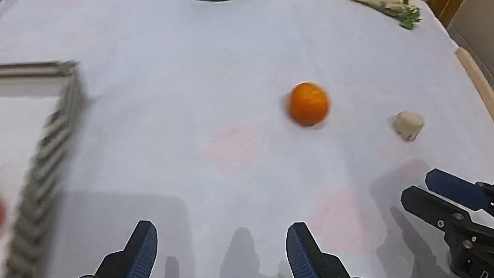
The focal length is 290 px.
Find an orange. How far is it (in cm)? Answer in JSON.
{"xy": [309, 99], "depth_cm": 20.8}
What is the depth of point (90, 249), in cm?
15.2
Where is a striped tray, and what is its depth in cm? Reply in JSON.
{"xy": [27, 248], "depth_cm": 12.6}
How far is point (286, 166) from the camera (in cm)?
20.3
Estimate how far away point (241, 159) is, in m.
0.201
